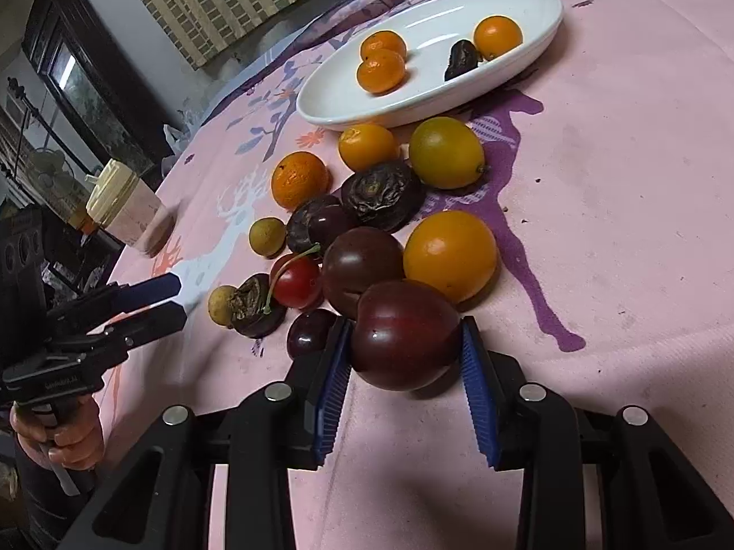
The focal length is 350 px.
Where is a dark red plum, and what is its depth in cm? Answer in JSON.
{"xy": [405, 334], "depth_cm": 10.6}
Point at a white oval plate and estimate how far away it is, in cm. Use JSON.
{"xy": [519, 1], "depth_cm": 28.3}
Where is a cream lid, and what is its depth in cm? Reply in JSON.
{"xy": [112, 188], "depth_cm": 30.1}
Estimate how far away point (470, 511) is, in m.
0.091
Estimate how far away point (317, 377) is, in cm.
8.5
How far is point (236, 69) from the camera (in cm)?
121.8
